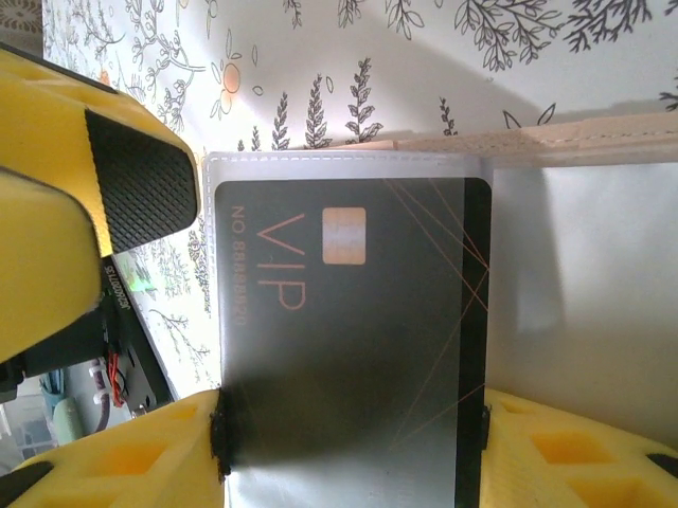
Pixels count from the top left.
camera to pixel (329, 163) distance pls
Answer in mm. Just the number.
78

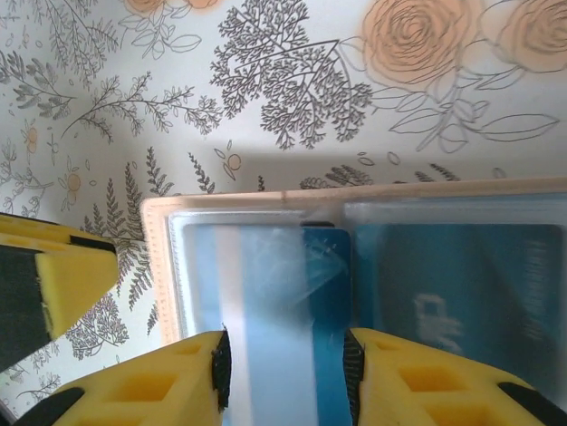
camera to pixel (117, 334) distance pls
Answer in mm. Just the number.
209

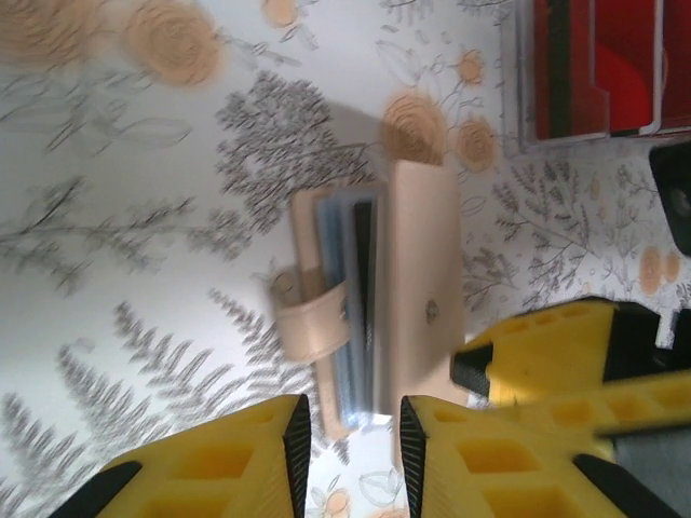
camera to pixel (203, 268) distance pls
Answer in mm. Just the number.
146

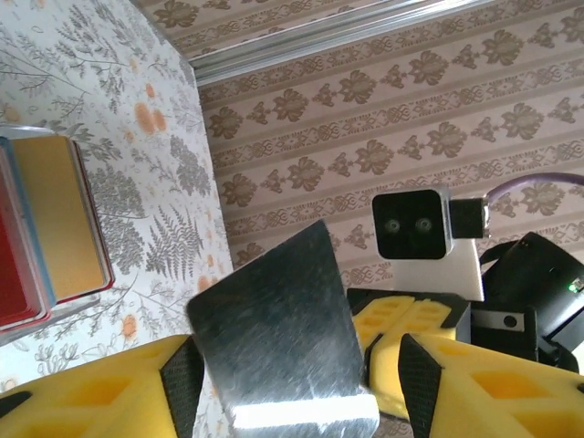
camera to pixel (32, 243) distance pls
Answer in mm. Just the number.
168

